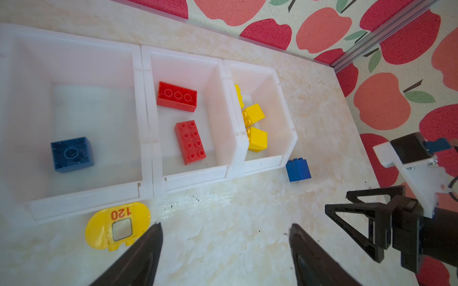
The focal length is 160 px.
Query: Is `depth(the blue cube brick at pixel (x=72, y=152)) - depth(the blue lego at pixel (x=298, y=170))` positive or negative?
Result: negative
Query: Starting at the camera, which would the arm touch after the shorter straight move, the blue cube brick at pixel (x=72, y=152) or the yellow brick at pixel (x=256, y=135)?
Result: the blue cube brick
Query: Cutting the print down the middle and keeping only the right piece, would you still have most of the blue lego at pixel (x=298, y=170)?
Result: yes
Query: Ignoring the half of the frame that the blue lego at pixel (x=298, y=170) is missing from, which half remains to look at, left or right?
Result: right
Query: If the gripper were lined up over the yellow brick at pixel (x=256, y=135) but meant to reach the blue cube brick at pixel (x=72, y=152), which way should it shift in the image, right or left?
Result: left
Query: An arm moving in from the image's right side grabs the first object it reaches horizontally. Which is it, the yellow brick at pixel (x=256, y=135) or the blue cube brick at pixel (x=72, y=152)?
Result: the yellow brick
